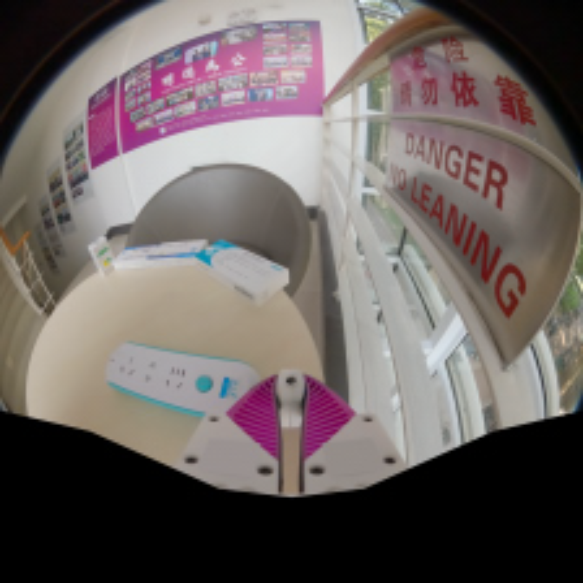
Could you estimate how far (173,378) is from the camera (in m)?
0.190

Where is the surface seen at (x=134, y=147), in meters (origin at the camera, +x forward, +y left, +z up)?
(1.615, 1.726, 1.571)

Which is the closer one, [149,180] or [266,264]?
[266,264]

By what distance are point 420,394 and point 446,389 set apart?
147.8 centimetres

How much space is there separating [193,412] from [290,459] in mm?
96

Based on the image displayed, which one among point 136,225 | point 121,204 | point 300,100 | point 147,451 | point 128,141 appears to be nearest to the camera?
point 147,451

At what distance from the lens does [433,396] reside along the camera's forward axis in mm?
255

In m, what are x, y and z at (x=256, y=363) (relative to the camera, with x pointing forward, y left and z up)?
(0.239, 0.039, -0.079)

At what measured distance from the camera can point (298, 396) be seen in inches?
4.63

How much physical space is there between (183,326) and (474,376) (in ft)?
6.371

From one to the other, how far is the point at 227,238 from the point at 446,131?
991 mm

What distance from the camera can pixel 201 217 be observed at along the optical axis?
3.139ft

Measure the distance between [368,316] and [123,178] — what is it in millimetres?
2899

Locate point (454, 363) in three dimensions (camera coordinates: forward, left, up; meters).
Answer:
(1.360, -1.259, -0.562)

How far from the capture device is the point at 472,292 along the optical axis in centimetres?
16.7

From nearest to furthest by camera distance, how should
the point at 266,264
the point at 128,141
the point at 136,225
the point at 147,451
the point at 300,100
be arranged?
the point at 147,451, the point at 266,264, the point at 136,225, the point at 300,100, the point at 128,141

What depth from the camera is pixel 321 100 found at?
137.7 centimetres

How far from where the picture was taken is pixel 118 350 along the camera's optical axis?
20.9cm

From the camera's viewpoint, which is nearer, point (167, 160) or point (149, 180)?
point (167, 160)

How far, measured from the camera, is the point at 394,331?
0.354m

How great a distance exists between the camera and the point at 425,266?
7.188 ft

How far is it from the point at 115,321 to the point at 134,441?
20.3 cm

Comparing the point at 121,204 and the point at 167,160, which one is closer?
the point at 167,160
